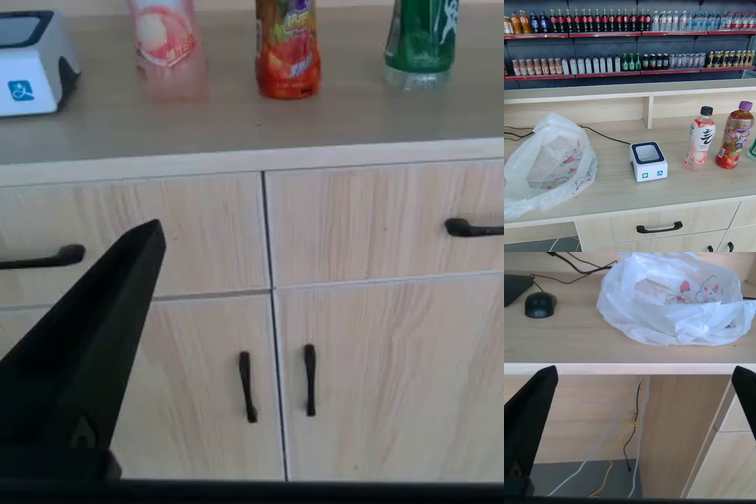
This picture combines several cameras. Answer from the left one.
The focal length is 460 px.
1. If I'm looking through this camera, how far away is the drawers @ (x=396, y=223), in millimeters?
372 mm
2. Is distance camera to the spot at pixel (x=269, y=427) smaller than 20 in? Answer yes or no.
no
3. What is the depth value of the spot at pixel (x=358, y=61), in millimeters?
496 mm
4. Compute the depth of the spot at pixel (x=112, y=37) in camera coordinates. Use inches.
24.6 in
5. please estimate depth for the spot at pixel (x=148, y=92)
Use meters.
0.447 m
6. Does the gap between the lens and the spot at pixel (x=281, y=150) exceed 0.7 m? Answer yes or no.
no
